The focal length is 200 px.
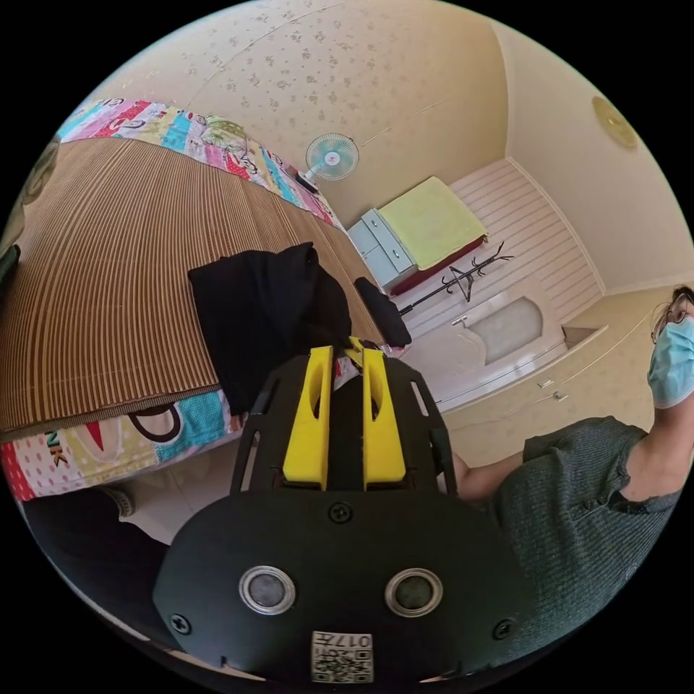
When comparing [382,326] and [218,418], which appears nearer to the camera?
[218,418]

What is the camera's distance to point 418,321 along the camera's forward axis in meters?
3.38

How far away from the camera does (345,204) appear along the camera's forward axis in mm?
2501

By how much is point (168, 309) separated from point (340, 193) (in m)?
2.87

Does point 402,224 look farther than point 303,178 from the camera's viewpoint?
Yes

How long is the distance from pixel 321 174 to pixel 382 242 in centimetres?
141.7

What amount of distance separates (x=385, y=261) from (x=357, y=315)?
83.10 inches

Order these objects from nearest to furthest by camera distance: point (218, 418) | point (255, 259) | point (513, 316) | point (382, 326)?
1. point (218, 418)
2. point (255, 259)
3. point (382, 326)
4. point (513, 316)

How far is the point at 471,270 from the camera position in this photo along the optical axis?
2667 millimetres

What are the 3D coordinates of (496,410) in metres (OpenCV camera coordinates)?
(1.427, 0.541, 1.625)

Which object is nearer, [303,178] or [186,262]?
[186,262]

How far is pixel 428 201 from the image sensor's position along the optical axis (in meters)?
2.47

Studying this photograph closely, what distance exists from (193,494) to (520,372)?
418.4 cm

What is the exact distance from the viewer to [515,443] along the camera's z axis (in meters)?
1.03

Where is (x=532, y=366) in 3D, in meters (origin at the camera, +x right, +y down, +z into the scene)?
(3.046, 0.186, 2.556)

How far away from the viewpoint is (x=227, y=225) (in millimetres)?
580

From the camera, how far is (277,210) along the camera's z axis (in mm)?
944

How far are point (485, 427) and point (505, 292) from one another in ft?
7.77

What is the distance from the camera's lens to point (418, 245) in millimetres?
2665

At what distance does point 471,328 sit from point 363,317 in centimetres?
268.8

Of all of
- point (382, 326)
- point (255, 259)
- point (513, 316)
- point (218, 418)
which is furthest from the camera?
point (513, 316)

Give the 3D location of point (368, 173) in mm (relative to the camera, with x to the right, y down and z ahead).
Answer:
(259, -2425, 2084)

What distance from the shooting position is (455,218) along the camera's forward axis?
2.38 meters
